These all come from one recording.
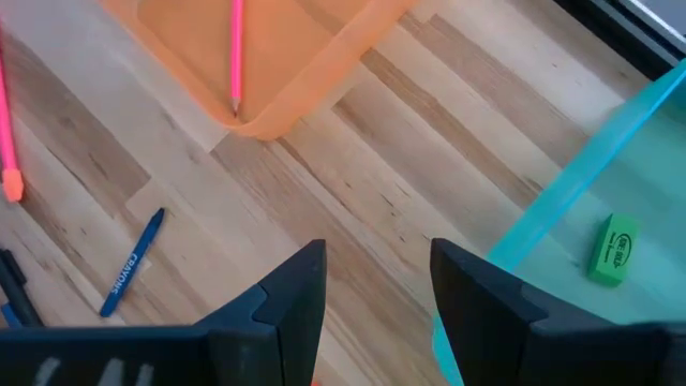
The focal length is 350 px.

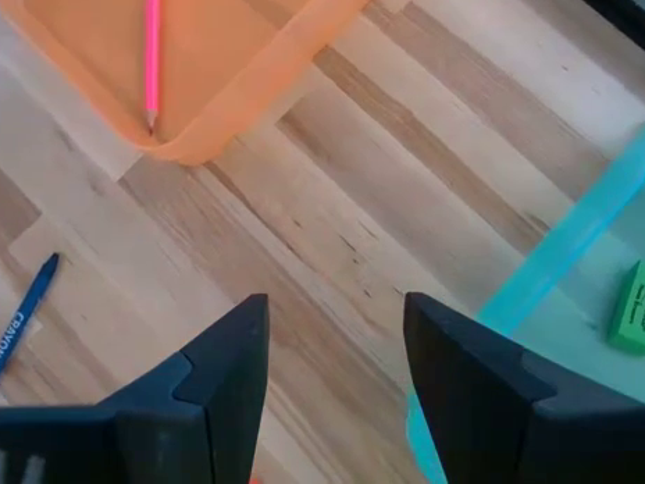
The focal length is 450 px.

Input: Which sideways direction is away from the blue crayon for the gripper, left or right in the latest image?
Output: Right.
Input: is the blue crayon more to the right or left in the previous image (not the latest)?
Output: Left.
